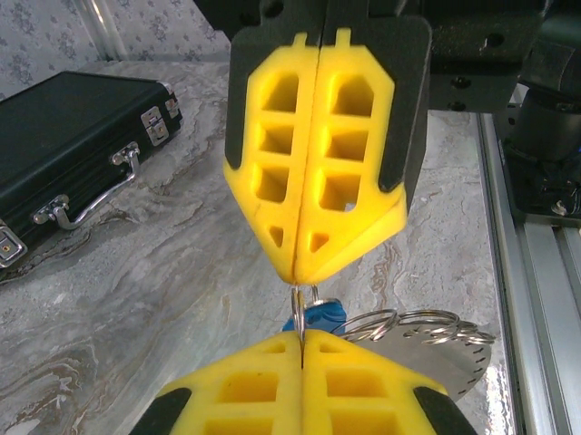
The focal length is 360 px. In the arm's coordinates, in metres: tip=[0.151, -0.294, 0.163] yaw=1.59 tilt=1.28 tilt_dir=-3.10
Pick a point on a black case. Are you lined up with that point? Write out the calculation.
Black case: pixel (65, 129)
Where the gripper would land, going straight down: below the image
Offset right in the image ≈ -0.249 m
Offset up in the image ≈ 0.286 m
Image right, in the arm's axes = (cos(yaw), sin(yaw)) = (cos(1.59), sin(1.59)) = (-0.019, 1.000)
Image up, in the arm's axes = (-sin(yaw), cos(yaw)) = (-1.000, -0.019)
Move = offset right × image right + offset up × image up = -0.249 × (-0.019, 1.000) + 0.286 × (-1.000, -0.019) = (-0.281, -0.254) m
New position = tip + move = (0.151, -0.294) + (-0.281, -0.254) = (-0.130, -0.548) m
Distance to move = √((-0.281)² + (-0.254)²) = 0.379 m
Lined up (within 0.02 m)? 0.379 ≥ 0.02, so no
